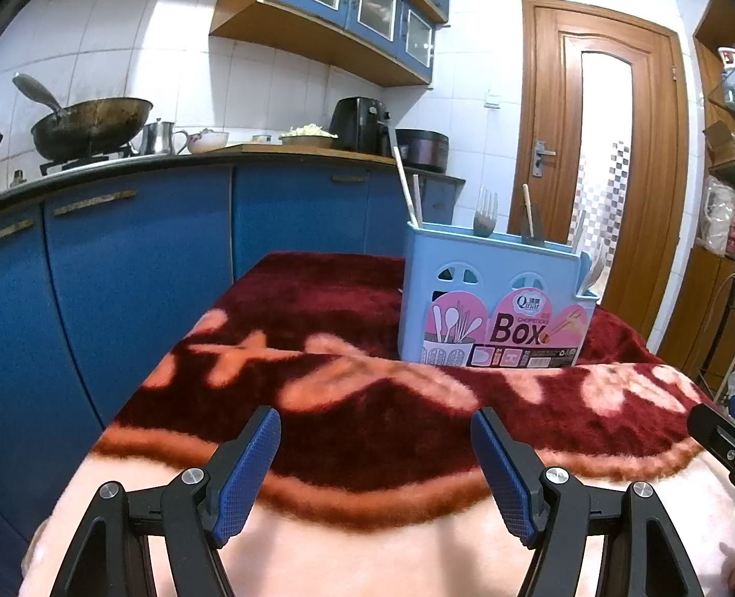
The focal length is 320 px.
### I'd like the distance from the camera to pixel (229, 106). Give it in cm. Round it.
93 centimetres.

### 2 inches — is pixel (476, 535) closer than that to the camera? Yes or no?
No.

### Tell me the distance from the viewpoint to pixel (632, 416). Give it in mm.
183 millimetres.

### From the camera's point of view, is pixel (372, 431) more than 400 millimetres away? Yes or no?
No.

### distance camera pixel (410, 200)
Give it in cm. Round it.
28 centimetres.

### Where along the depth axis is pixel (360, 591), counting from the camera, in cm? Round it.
9 centimetres.

